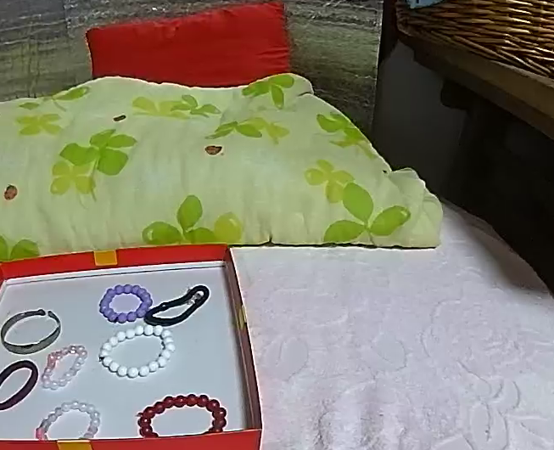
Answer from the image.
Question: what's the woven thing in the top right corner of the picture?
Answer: a wicker basket

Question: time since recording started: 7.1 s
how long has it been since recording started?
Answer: 7.1 s

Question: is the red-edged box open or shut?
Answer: the box is open.

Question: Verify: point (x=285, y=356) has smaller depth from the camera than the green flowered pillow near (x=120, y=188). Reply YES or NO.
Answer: YES

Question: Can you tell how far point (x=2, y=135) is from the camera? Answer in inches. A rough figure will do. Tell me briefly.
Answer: Approximately 25 inches.

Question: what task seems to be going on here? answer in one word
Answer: sorting

